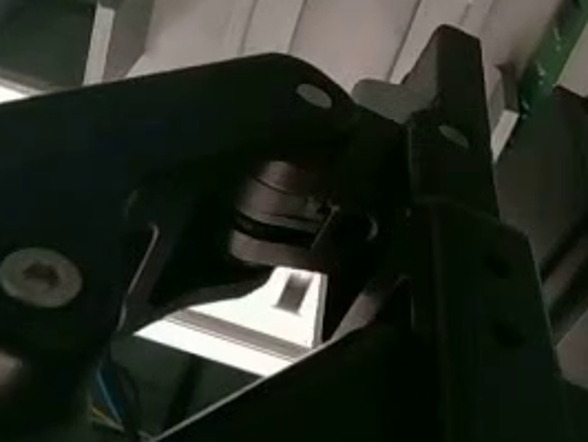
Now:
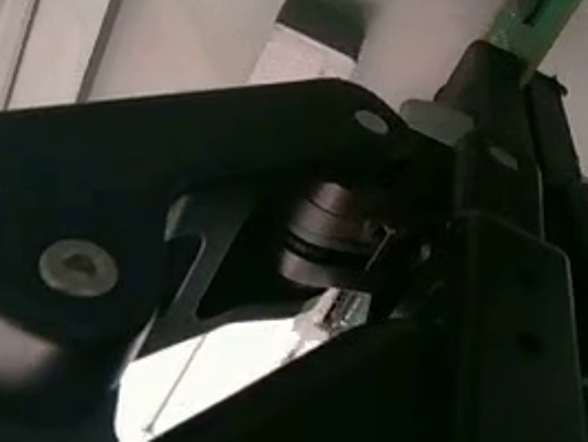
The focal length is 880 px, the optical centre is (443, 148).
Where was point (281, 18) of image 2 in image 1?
out of view
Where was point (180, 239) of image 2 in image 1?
on the gripper
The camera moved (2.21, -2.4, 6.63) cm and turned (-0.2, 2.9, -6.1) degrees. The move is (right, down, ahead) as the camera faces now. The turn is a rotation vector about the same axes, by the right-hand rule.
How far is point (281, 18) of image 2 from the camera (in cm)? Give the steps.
Same point in image 1: out of view, so can't triangulate
Depth ≈ 16.9 cm
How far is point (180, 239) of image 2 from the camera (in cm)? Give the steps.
Same point in image 1: it moves with the camera, so can't triangulate
Depth ≈ 9.8 cm
